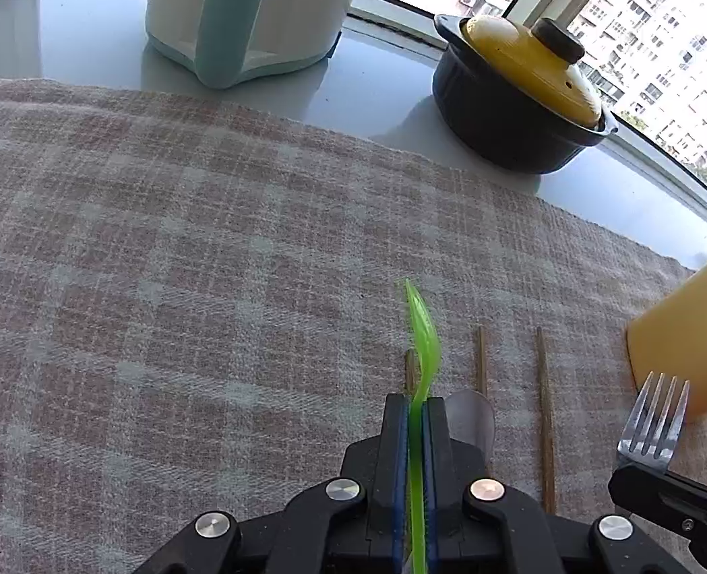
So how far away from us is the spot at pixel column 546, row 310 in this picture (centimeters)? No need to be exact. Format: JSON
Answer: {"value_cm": 26}
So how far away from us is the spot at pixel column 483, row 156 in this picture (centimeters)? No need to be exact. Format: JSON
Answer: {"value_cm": 33}
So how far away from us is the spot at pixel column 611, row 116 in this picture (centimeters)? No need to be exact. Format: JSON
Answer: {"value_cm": 33}
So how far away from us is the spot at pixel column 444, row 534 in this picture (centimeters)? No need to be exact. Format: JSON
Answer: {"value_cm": 7}
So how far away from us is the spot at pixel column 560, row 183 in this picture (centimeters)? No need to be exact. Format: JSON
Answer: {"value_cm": 36}
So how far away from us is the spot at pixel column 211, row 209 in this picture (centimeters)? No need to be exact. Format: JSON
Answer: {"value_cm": 21}
